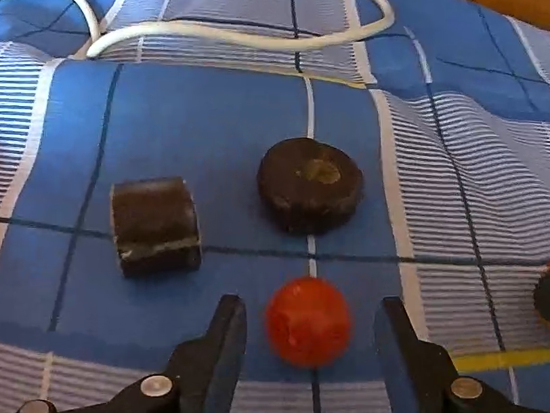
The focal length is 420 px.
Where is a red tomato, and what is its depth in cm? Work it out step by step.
Position in the image: (306, 317)
Opposite edges: (297, 278), (319, 366)
Apparent span = √((319 − 297)² + (366 − 278)²) = 91 px
Actual span ≈ 2.9 cm
Distance = focal length × actual span ÷ apparent span = 420 × 2.9 ÷ 91 = 13.4 cm
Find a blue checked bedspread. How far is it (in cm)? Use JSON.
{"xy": [502, 145], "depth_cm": 21.9}
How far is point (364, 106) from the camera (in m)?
0.207
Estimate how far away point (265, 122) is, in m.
0.186
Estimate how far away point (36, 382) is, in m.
0.106
